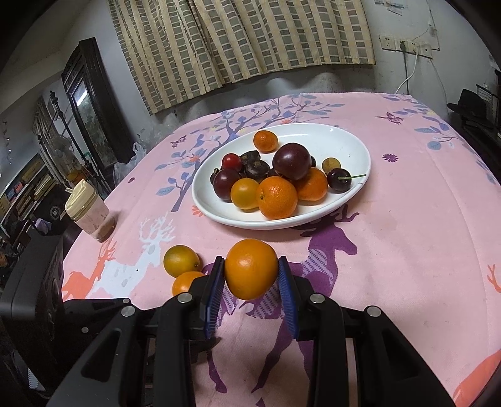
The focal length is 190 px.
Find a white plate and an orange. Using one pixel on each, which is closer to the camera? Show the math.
White plate: at (324, 141), depth: about 29.7 cm
Orange: at (251, 263), depth: about 10.6 cm
Depths: 10.6 < 29.7
Answer: orange
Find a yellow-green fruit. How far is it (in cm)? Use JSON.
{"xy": [180, 259], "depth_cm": 18.6}
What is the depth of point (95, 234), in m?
0.30
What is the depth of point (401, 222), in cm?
15.8
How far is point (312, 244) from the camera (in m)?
0.18
